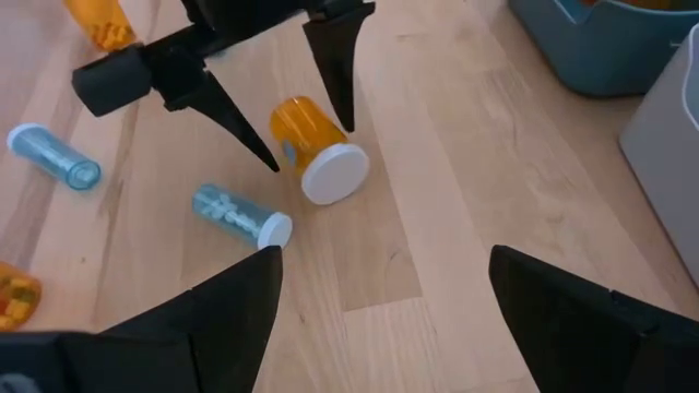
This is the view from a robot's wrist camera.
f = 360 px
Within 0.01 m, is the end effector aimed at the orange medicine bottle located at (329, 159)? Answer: no
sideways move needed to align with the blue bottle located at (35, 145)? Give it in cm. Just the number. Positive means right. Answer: -22.9
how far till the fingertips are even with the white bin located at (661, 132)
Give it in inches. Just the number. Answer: 4.9
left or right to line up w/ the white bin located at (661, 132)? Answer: right
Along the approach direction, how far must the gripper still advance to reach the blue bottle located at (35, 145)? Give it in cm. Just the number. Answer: 14.3
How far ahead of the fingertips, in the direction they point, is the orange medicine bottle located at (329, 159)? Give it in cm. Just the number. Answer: 10.4
